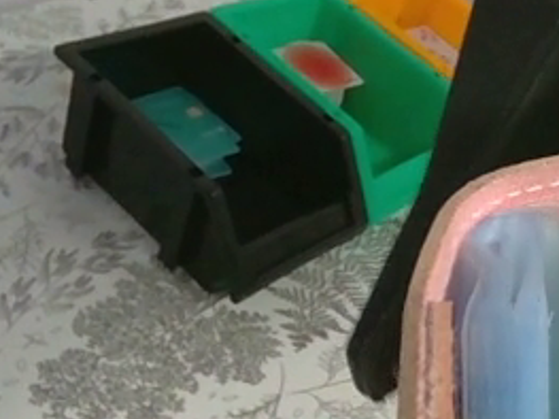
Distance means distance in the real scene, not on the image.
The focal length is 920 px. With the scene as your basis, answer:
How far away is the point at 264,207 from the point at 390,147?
140 millimetres

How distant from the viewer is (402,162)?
25.33 inches

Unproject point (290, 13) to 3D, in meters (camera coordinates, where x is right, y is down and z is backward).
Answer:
(0.011, -0.146, -0.703)

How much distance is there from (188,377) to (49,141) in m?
0.201

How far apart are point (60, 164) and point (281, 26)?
0.640 feet

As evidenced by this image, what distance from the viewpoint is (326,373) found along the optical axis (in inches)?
21.62

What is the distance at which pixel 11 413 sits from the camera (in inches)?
18.98

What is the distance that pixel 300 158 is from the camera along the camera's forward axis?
62.1 cm

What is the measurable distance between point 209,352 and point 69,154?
0.162 metres

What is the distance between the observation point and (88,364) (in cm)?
51.4

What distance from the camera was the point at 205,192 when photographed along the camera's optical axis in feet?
1.713

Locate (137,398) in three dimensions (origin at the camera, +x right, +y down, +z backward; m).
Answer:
(-0.073, 0.101, -0.506)

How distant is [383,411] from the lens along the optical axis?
53.7 cm

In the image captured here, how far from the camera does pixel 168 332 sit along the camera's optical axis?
1.780ft

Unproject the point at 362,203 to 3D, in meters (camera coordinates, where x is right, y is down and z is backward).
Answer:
(0.056, -0.004, -0.600)

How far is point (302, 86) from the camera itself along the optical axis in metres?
0.615
